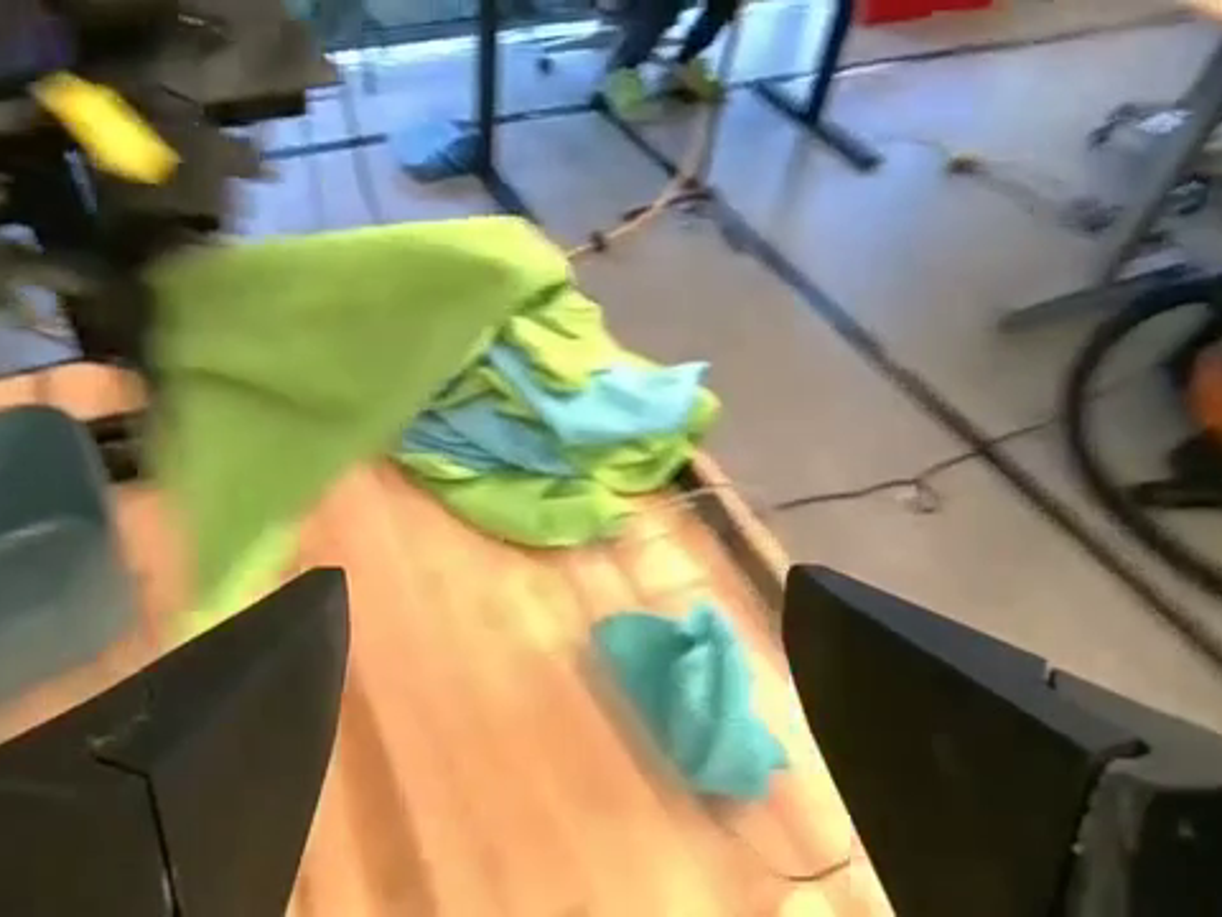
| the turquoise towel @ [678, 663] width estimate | 7.8 centimetres |
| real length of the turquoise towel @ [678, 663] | 14.0 centimetres |
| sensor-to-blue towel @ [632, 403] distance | 71.4 centimetres |
